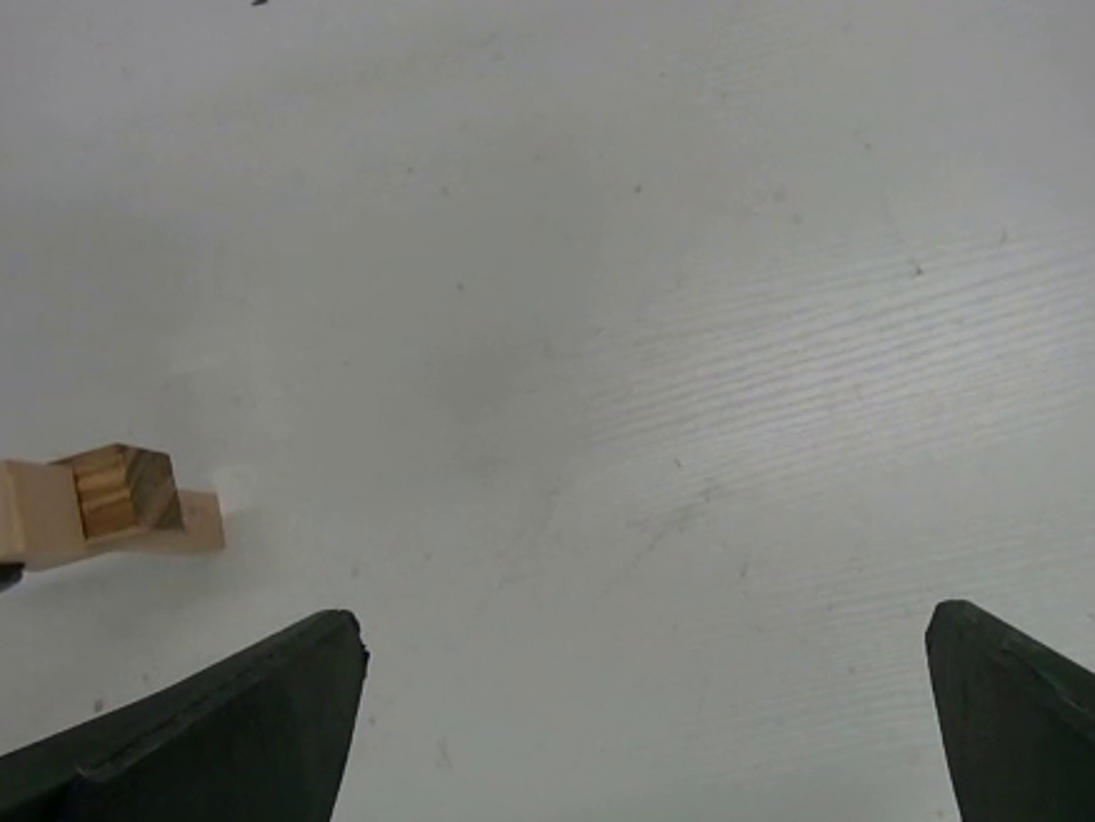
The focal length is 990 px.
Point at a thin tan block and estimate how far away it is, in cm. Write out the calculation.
Position in the image: (126, 485)
Edge pixels: (111, 445), (130, 535)
Size in pixels = sqrt((130 - 111)^2 + (535 - 445)^2) = 92 px
Real size: about 3.1 cm
Depth = focal length * real size / size in pixels = 990 * 3.1 / 92 = 33.4 cm
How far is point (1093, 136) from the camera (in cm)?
41.1
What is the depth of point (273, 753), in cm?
11.7
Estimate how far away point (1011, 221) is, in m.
0.411
